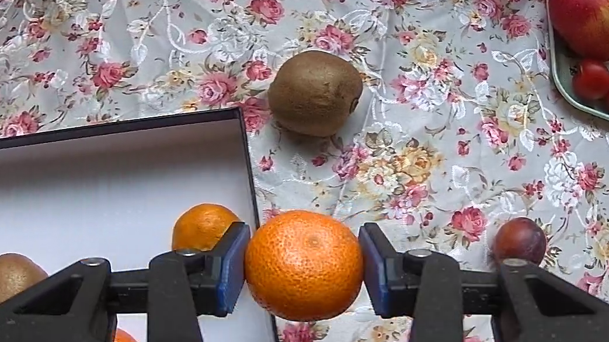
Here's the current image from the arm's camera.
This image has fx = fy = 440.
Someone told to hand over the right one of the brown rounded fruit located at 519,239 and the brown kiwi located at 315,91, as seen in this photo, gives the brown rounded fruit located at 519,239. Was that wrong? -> No
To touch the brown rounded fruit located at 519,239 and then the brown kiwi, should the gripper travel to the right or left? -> Left
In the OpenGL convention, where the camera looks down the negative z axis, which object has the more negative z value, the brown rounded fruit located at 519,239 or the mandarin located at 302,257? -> The brown rounded fruit
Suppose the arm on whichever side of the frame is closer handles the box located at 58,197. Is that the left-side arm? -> Yes
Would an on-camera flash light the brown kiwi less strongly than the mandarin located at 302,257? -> Yes
